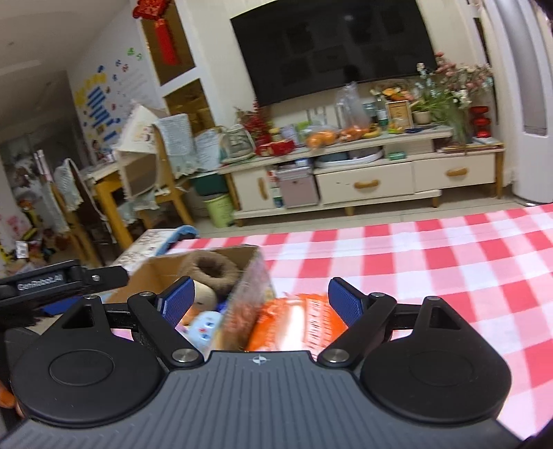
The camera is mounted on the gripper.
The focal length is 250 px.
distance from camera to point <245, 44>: 1247 mm.
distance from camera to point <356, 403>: 41 mm.
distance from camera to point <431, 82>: 967 mm.
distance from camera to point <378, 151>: 1127 mm.
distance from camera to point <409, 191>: 1080 mm.
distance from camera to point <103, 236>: 1536 mm.
